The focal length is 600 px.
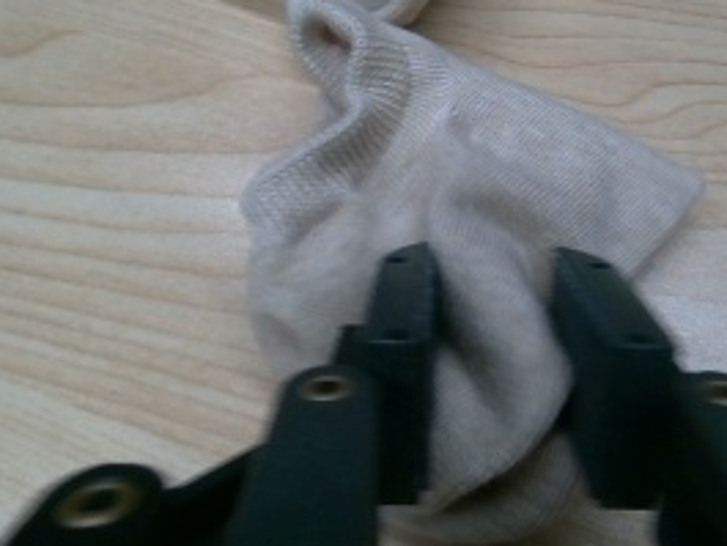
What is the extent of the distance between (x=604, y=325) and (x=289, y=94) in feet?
0.334

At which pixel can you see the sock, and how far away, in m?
(481, 176), 0.105 m

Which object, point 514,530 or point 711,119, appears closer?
point 514,530

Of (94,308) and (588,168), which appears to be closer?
(588,168)

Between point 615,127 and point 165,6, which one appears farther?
point 165,6

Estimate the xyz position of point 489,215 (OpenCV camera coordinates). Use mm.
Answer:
(23, -10, 104)

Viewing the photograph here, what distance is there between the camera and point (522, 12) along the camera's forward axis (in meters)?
0.148

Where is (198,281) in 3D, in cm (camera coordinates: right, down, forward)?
(-3.3, 0.2, 12.9)

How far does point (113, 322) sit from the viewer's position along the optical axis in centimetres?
12.8

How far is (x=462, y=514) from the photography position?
3.32 inches

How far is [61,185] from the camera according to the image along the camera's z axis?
0.146 meters

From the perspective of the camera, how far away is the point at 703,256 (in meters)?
0.111

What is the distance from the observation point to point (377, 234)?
0.361ft

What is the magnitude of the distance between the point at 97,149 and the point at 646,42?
0.134 metres

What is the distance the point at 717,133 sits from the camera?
0.124 meters

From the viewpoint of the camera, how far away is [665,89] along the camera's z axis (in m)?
0.131

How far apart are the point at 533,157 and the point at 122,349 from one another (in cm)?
8.9

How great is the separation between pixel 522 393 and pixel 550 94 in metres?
0.081
